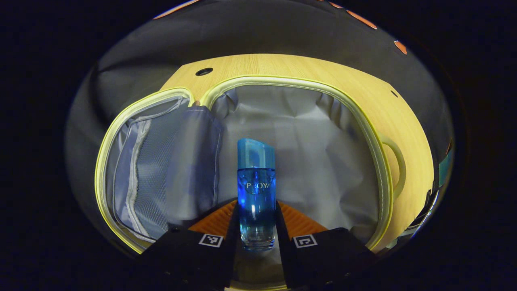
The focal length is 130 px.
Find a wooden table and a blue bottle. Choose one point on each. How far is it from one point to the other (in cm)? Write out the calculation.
Wooden table: pixel (282, 66), depth ≈ 31.8 cm
Blue bottle: pixel (256, 190), depth ≈ 11.8 cm
Difference in the image plane ≈ 33.6 cm
Depth difference = 31.8 - 11.8 = 20.0 cm
Distance = √(difference in the image plane² + depth difference²) = √(33.6² + 20.0²) = 39.1 cm
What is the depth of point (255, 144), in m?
0.126
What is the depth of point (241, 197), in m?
0.121
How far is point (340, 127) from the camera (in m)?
0.175
